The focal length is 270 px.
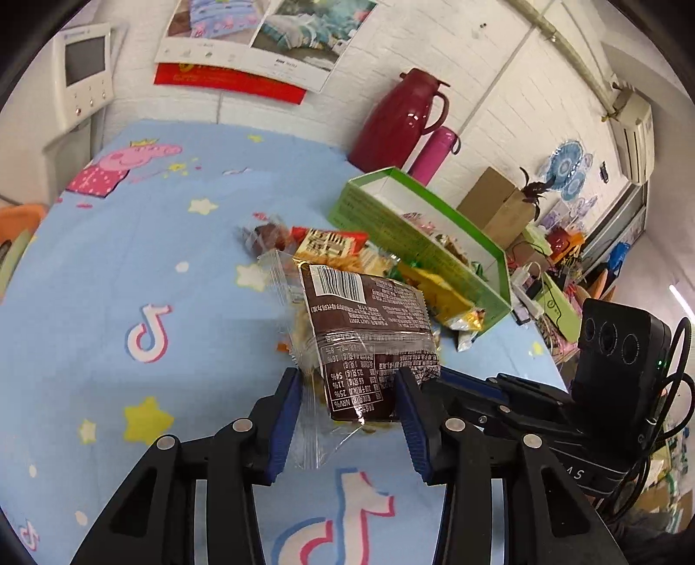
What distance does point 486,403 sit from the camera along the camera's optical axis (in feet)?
0.409

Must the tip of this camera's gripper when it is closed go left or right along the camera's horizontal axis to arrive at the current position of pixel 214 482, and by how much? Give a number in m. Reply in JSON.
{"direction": "left", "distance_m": 0.034}

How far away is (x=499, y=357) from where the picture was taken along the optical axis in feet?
1.157

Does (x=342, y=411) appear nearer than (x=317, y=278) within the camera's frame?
Yes

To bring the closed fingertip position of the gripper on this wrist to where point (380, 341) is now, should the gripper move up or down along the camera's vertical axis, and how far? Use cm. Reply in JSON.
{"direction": "up", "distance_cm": 1.8}

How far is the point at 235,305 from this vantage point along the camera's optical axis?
22.0 cm

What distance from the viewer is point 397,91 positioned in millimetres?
451

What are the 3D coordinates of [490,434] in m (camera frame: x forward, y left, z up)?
(0.115, -0.075, -0.068)

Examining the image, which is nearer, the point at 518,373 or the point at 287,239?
the point at 287,239

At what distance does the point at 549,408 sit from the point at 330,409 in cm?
15.6

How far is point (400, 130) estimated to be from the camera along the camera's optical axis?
1.660 feet

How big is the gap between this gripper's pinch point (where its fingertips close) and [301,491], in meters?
0.102

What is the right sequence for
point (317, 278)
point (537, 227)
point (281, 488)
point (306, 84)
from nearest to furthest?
point (317, 278), point (281, 488), point (306, 84), point (537, 227)

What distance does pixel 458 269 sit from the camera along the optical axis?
1.037ft

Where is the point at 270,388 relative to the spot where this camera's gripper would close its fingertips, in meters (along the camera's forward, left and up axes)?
(0.060, 0.059, -0.028)

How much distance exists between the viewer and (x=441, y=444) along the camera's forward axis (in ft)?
0.229

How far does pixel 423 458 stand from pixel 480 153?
97.5 centimetres

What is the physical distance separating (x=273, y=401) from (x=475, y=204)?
99.6 cm

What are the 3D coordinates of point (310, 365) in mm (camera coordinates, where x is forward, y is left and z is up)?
(109, 16, -25)

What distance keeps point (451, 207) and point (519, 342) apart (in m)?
0.283

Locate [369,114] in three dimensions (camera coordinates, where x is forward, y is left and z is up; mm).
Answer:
(562, -54, 493)

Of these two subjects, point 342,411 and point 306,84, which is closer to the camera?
point 342,411

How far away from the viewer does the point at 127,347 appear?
0.493 feet

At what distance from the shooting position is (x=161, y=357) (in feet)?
0.532

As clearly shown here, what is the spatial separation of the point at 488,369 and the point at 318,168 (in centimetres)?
46.7

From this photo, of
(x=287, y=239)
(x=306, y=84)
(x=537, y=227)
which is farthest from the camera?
(x=537, y=227)
